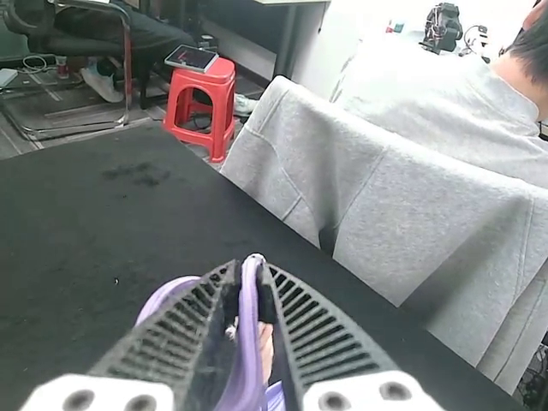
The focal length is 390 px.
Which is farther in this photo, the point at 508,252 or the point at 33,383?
the point at 508,252

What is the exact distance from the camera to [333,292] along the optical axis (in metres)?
0.516

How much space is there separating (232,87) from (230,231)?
1414 mm

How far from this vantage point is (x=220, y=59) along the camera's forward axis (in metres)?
1.867

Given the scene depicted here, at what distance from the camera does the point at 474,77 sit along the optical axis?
1.791 feet

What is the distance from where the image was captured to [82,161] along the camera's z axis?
619 millimetres

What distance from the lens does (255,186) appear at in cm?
63.7

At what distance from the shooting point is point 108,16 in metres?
1.732

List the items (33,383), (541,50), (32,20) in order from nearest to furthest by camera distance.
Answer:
(33,383) → (541,50) → (32,20)

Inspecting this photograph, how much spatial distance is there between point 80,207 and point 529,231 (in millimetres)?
598

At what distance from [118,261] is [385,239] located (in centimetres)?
36.2

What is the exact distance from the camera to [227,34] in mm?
2727

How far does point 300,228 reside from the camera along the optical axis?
61.2cm

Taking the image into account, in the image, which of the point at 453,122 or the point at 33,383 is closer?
the point at 33,383

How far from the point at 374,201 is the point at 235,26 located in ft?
8.062

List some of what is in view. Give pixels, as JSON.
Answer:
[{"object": "purple strap", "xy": [250, 343]}, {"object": "red stool", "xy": [201, 90]}]

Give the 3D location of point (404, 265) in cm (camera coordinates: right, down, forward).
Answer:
(19.7, 9.3, 56.3)

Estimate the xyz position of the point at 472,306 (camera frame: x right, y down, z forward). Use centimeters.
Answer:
(30.0, 15.4, 57.4)
